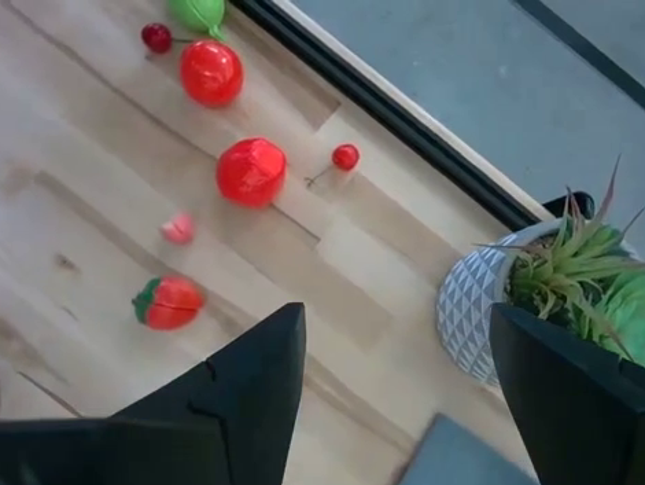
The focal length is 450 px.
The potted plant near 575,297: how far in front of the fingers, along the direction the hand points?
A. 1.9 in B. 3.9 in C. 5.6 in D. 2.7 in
C. 5.6 in
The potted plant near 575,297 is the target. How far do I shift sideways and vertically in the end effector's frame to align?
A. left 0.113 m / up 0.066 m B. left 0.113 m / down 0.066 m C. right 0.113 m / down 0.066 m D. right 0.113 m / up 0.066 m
C. right 0.113 m / down 0.066 m
